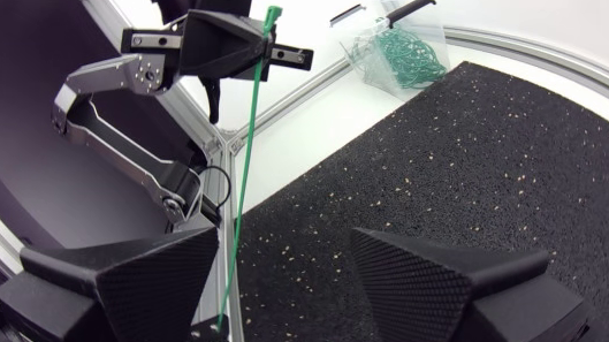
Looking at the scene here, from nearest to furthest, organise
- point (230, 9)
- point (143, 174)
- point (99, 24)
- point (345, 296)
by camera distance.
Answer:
point (230, 9), point (345, 296), point (143, 174), point (99, 24)

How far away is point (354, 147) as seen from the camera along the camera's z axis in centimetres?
45.9

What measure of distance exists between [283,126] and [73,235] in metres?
1.19

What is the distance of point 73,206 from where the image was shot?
98.1cm

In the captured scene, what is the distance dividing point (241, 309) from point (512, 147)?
0.43 metres

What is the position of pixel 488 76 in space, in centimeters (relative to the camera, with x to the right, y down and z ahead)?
(34.6, -17.1, 37.5)

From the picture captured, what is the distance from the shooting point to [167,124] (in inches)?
103.30

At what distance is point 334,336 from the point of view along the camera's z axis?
0.24 m

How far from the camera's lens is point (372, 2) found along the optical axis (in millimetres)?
572

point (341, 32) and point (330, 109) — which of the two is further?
point (330, 109)

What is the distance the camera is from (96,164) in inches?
52.63

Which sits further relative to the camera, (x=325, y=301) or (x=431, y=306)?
(x=325, y=301)

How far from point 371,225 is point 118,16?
814 millimetres

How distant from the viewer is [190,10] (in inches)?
5.68

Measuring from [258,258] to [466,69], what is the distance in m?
0.53

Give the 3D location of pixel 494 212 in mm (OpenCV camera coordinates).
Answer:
(211, 47, 232)

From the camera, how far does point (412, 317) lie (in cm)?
6.4

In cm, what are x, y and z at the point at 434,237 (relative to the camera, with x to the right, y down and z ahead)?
(14.5, 7.4, 25.9)

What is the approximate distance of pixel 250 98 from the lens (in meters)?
0.78

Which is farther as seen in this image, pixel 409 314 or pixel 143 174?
pixel 143 174

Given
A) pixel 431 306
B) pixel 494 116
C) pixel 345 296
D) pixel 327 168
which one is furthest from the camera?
pixel 327 168

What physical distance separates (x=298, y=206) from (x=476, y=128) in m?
0.31

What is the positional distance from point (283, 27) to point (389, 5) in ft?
1.06
